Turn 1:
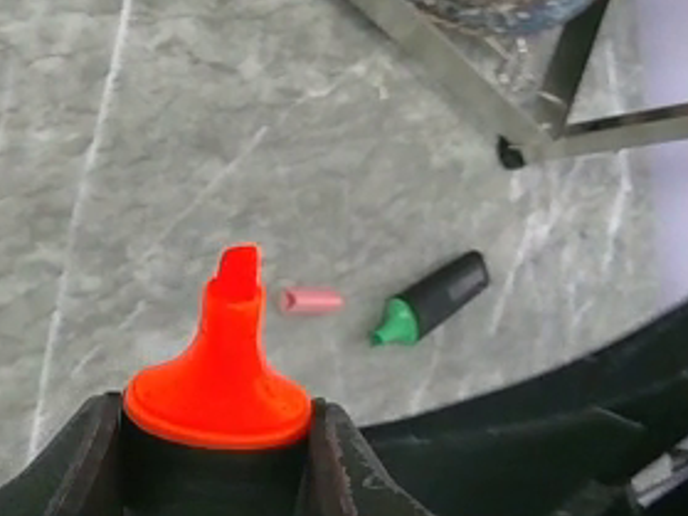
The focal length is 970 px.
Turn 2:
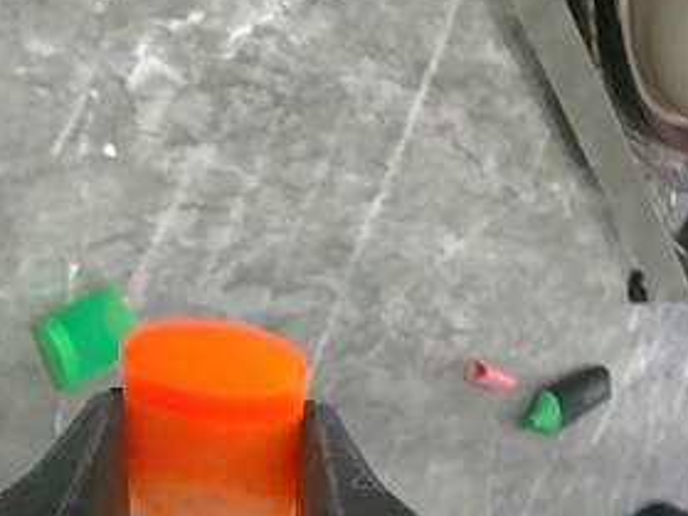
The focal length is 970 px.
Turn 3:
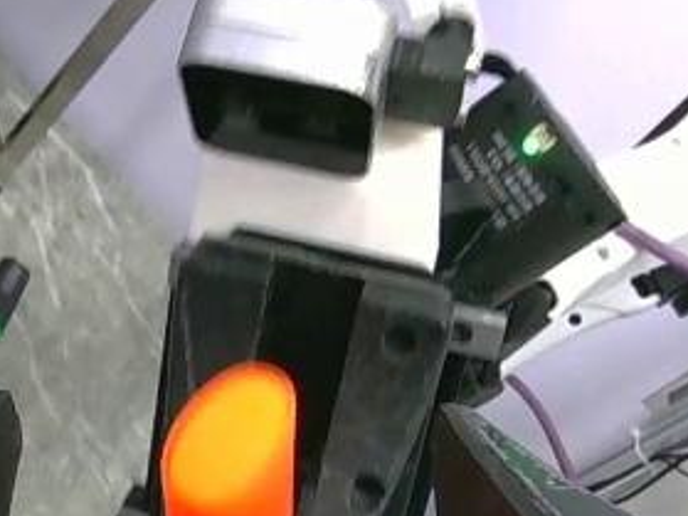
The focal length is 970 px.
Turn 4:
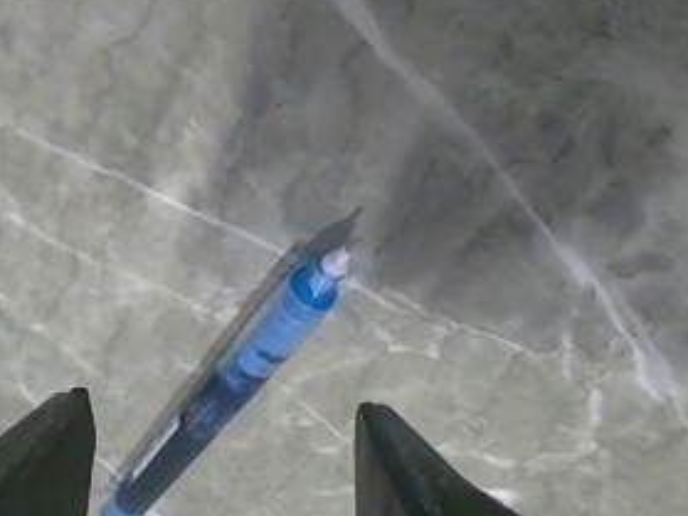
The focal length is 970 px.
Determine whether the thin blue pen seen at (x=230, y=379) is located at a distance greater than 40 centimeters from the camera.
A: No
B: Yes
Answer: A
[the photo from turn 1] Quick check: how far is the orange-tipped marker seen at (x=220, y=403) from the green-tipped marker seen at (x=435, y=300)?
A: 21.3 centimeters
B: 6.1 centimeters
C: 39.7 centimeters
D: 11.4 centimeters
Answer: C
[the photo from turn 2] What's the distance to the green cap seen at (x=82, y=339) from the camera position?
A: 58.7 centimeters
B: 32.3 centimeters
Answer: B
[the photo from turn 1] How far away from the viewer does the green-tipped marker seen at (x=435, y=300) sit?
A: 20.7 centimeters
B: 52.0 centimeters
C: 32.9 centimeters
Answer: B
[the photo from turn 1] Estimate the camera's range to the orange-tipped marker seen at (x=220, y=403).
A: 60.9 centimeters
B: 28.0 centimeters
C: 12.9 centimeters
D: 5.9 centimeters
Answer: C
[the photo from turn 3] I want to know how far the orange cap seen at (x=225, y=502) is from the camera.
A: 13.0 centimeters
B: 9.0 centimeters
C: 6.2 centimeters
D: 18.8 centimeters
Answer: A
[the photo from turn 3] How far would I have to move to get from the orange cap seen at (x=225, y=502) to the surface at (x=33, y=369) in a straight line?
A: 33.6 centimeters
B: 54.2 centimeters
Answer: B
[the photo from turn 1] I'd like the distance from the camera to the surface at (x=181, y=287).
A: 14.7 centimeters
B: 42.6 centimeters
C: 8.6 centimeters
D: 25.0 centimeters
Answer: B
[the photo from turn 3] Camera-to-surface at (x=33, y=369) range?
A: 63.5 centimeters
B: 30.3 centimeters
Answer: A
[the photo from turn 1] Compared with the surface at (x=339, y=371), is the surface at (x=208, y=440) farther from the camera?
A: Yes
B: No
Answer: B
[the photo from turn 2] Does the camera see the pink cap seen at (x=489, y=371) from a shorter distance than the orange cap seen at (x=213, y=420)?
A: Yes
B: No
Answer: B
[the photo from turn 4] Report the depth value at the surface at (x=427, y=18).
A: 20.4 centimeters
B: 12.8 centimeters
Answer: B
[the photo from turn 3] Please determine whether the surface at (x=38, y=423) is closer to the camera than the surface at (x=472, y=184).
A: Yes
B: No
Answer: B
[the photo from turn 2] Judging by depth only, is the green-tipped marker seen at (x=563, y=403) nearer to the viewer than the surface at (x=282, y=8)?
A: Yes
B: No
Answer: B
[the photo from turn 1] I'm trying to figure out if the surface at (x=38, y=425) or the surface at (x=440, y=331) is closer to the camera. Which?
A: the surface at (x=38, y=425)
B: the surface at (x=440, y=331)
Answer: A
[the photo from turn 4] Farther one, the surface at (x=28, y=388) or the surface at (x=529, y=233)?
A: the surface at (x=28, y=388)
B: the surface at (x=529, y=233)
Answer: A
